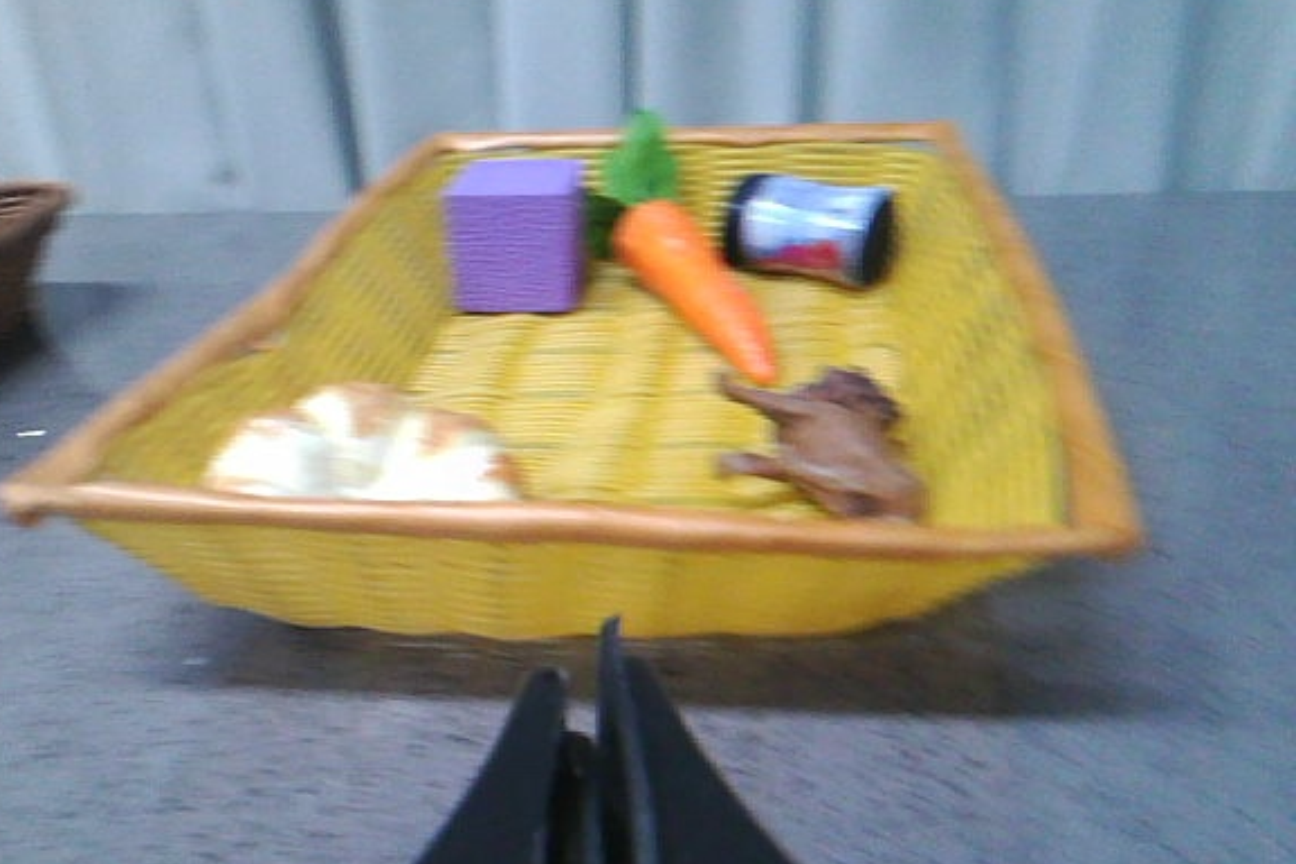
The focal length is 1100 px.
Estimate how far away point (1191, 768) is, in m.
0.282
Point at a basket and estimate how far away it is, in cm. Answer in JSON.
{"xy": [614, 418], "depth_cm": 45.8}
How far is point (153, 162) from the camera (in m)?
0.791
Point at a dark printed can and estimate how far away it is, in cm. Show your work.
Location: (789, 225)
Endpoints: (725, 219), (893, 239)
Span in pixels = sqrt((893 - 725)**2 + (239 - 219)**2) = 169 px
Actual span ~ 8.2 cm
Distance from the camera = focal length * actual span / span in pixels = 1100 * 8.2 / 169 = 53.4 cm
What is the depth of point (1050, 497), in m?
0.297
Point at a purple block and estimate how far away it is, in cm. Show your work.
Location: (515, 209)
Endpoints: (513, 160), (513, 310)
Span in pixels = 310 - 160 = 150 px
Actual span ~ 7.6 cm
Distance from the camera = focal length * actual span / span in pixels = 1100 * 7.6 / 150 = 55.7 cm
